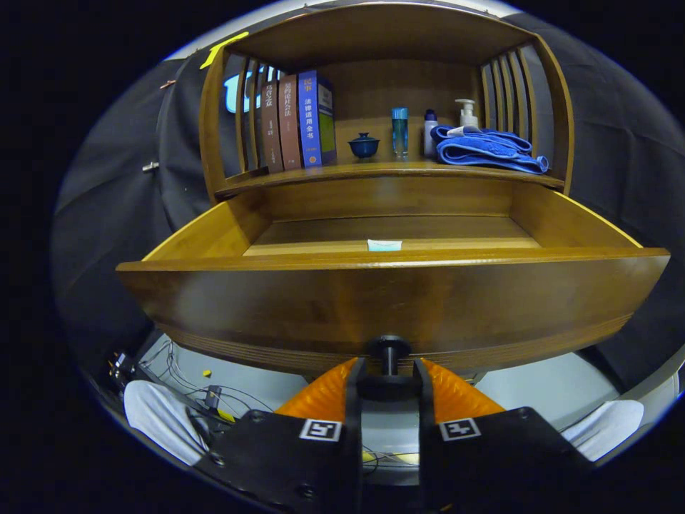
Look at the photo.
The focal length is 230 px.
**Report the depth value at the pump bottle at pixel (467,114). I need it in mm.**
around 385mm

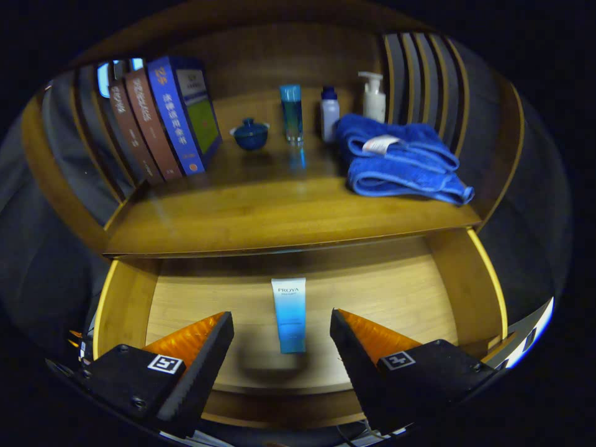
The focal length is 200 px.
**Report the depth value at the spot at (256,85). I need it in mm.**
around 338mm

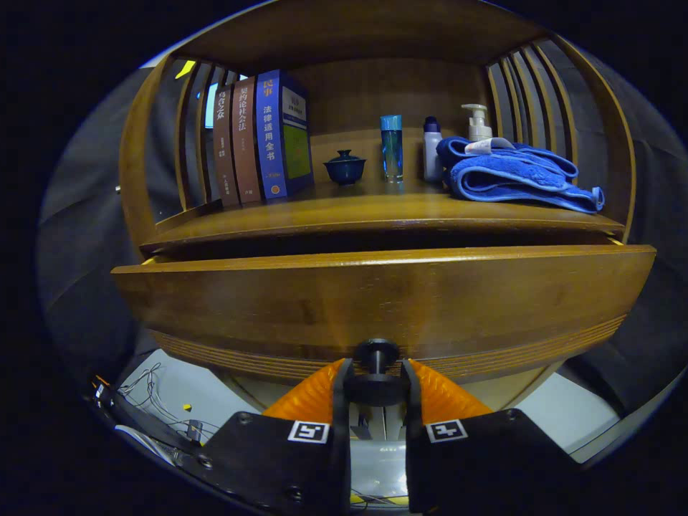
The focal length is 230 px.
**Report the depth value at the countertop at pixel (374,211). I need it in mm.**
around 174mm

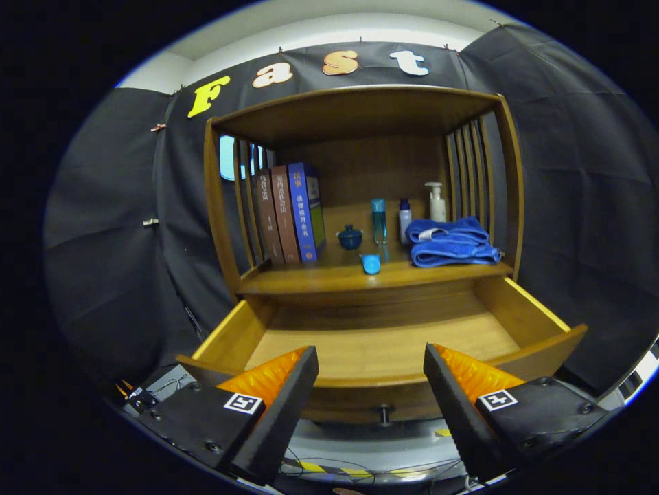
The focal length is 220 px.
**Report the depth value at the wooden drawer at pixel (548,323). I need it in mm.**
around 180mm

